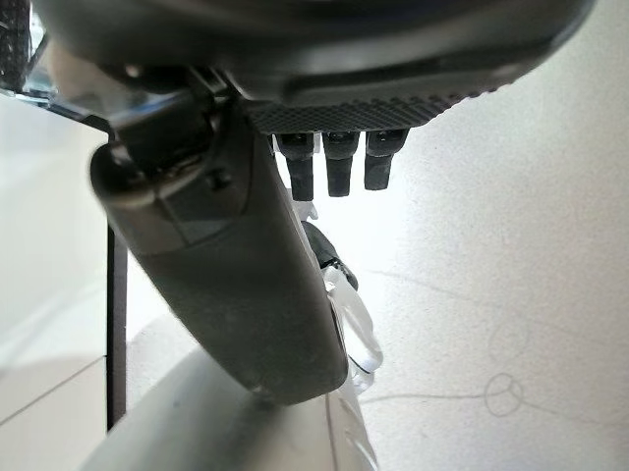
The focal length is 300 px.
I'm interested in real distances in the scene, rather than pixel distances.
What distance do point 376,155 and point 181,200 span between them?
109 mm

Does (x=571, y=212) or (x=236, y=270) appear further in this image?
(x=571, y=212)

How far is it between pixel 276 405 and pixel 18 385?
523mm

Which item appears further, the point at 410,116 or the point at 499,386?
the point at 499,386

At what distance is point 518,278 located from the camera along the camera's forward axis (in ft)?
2.227

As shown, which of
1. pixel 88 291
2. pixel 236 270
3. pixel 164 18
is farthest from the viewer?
pixel 88 291

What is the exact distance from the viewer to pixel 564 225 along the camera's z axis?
66.1 centimetres

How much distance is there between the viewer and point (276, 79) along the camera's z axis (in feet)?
0.164

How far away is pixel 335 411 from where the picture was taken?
0.128 meters

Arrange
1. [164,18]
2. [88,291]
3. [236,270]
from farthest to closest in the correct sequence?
[88,291] → [236,270] → [164,18]

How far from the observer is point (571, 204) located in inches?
25.83

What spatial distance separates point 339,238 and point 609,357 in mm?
691

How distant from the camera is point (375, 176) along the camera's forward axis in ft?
0.514

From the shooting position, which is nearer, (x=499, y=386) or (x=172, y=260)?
(x=172, y=260)

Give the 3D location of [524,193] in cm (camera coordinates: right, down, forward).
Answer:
(46.6, -11.4, 65.9)

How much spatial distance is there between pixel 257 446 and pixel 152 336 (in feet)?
2.534

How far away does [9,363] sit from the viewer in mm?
399

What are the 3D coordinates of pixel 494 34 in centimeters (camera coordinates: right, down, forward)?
(2.8, -3.2, 4.5)

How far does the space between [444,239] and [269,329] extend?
0.680 meters

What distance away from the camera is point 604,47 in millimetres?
622

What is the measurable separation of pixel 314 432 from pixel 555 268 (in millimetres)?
782

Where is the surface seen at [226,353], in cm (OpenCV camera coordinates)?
(-2.2, 2.7, 7.3)

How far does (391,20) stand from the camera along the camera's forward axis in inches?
1.65
